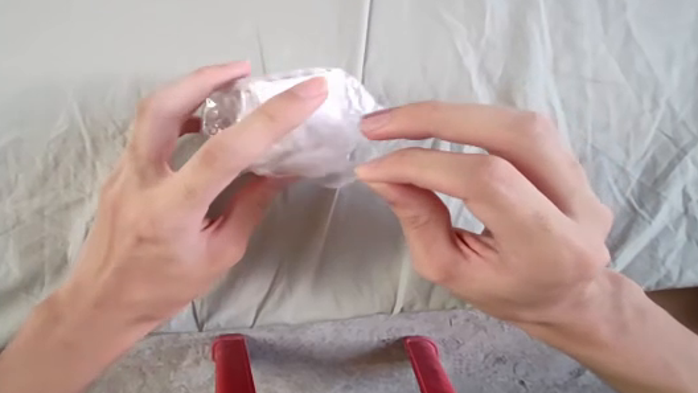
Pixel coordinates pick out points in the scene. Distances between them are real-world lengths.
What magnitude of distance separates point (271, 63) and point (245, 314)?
186 millimetres

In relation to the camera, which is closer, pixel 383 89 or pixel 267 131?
pixel 267 131

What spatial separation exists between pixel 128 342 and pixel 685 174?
1.027 feet

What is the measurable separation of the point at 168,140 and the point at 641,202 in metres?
0.259

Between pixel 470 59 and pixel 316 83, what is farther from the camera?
pixel 470 59

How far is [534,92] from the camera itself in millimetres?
249

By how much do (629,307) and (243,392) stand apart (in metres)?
0.545

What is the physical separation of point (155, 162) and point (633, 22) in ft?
0.911

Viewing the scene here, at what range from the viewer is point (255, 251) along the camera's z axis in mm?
233

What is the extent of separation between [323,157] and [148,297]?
108 mm

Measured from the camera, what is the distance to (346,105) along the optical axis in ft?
0.587

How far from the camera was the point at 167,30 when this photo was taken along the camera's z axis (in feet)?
0.679

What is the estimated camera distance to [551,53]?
0.814 ft

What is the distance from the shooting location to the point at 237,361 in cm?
66.5

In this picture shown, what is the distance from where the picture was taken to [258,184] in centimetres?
19.1

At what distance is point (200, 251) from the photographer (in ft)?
0.579

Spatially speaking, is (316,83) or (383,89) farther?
(383,89)

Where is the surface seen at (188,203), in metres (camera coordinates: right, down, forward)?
(-0.056, 0.003, 0.140)

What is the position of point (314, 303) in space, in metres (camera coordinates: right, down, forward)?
(-0.021, 0.077, 0.243)

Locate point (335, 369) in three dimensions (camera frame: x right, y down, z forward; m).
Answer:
(-0.033, 0.391, 0.791)

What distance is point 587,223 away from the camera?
14.9cm
